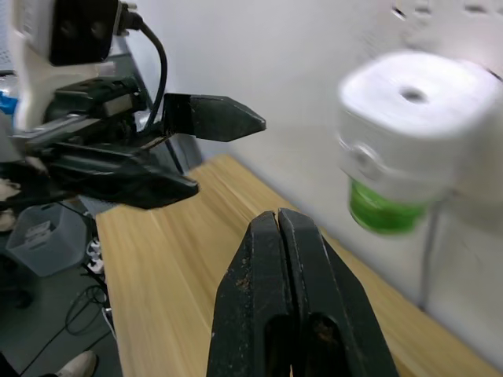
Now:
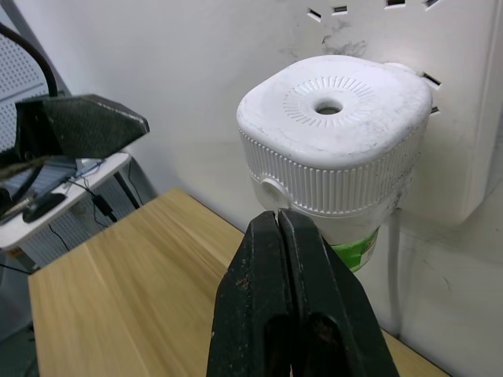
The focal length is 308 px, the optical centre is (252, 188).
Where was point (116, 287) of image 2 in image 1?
[170, 232]
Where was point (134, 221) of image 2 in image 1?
hidden
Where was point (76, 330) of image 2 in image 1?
[136, 263]
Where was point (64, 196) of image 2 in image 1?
hidden
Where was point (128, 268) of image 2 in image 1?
[181, 218]
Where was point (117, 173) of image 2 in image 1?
hidden
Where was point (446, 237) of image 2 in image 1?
[484, 220]
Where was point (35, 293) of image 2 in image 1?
[100, 229]
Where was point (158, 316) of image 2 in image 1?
[207, 261]
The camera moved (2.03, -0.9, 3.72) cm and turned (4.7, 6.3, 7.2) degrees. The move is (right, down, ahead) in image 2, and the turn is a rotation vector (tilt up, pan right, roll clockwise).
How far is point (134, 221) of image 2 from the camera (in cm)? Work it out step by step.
Same point in image 1: hidden, so can't triangulate
Estimated depth ≈ 55.2 cm
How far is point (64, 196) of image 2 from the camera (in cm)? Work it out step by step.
Same point in image 1: hidden, so can't triangulate
Estimated depth ≈ 83.9 cm
